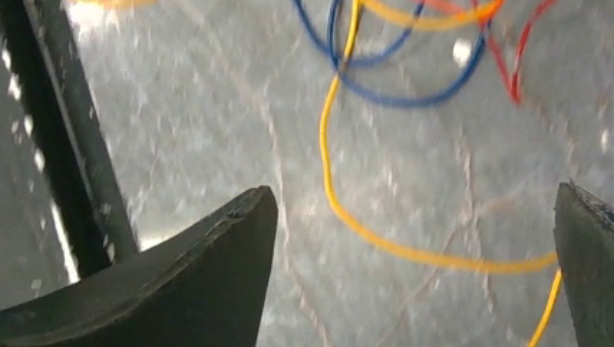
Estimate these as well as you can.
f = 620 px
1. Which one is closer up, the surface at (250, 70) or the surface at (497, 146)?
surface at (497, 146)
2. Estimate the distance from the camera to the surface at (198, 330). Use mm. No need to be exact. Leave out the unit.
105
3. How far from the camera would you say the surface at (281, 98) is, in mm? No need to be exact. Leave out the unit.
233
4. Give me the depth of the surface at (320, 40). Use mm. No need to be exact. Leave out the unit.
223
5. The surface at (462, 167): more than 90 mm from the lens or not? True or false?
True
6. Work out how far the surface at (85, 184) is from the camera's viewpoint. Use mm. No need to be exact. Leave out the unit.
282
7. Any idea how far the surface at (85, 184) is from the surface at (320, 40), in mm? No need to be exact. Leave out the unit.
124
